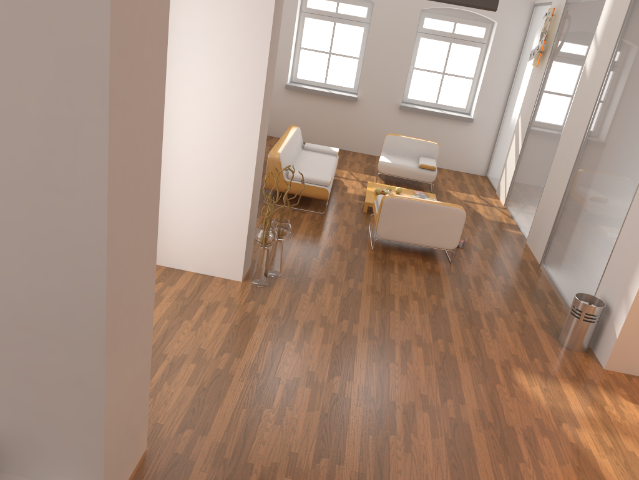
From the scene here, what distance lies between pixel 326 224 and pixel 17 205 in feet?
15.7

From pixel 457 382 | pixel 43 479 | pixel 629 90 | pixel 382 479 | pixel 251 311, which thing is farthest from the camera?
pixel 629 90

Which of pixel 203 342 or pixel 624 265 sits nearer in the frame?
pixel 203 342

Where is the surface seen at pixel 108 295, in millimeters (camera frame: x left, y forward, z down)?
(813, 2137, 216)

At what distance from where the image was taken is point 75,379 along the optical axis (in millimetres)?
2278

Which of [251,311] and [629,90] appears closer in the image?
[251,311]

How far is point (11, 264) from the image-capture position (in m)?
2.11

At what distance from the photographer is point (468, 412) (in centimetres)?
377

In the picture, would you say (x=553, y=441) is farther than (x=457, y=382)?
No

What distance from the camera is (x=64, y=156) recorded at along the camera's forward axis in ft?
6.32

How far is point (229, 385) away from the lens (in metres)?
3.63

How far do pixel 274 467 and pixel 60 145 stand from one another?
2053 mm

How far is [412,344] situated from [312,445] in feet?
4.87

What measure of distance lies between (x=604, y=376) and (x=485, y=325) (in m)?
1.01

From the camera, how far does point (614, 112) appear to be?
5376 millimetres

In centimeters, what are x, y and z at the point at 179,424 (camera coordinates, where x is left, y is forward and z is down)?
(82, 324, 108)

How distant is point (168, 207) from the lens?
4794 millimetres

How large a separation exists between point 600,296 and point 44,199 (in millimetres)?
4574

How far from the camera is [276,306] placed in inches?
184

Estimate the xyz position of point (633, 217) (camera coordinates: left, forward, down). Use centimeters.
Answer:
(-260, 459, -19)

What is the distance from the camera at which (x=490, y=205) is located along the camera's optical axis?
337 inches

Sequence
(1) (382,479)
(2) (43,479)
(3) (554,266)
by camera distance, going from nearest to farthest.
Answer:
(2) (43,479), (1) (382,479), (3) (554,266)

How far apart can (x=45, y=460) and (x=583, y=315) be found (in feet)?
13.5
